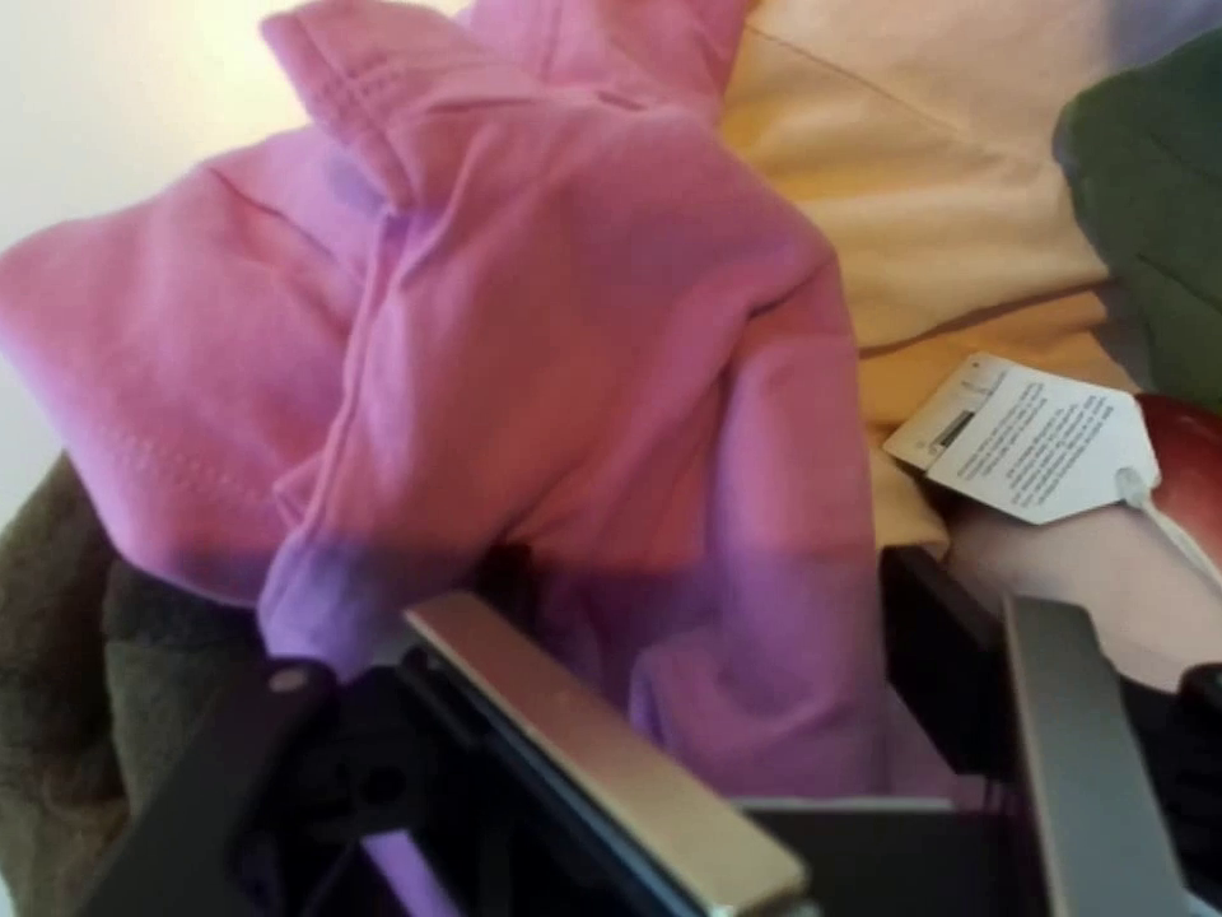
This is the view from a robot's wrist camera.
The physical length of the white tag seen at (1024, 437) comes to roughly 4.9 cm.
The white tag seen at (1024, 437) lies at roughly 18.8 cm from the camera.
The z-distance from the camera to the pink cloth is 11.5 cm.
